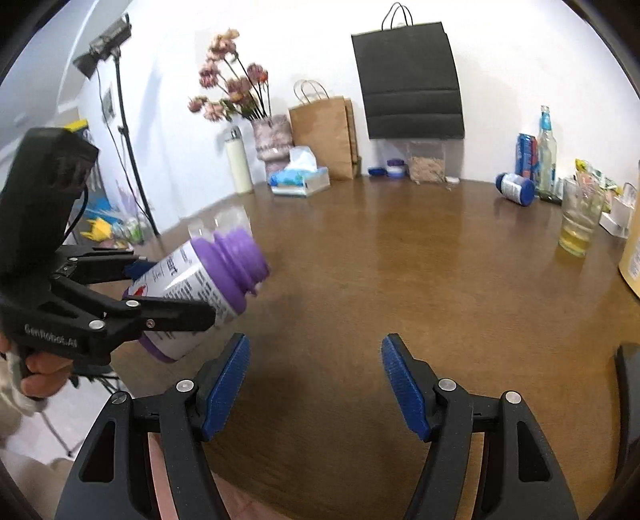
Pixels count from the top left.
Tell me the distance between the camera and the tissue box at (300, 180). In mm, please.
573 millimetres

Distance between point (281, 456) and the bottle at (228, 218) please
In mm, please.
225 millimetres

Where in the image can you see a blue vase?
I can't see the blue vase here.

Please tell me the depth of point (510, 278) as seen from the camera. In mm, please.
218 millimetres

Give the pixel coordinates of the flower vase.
(272, 136)

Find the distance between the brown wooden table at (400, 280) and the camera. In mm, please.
254 millimetres

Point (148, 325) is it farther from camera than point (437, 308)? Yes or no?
no

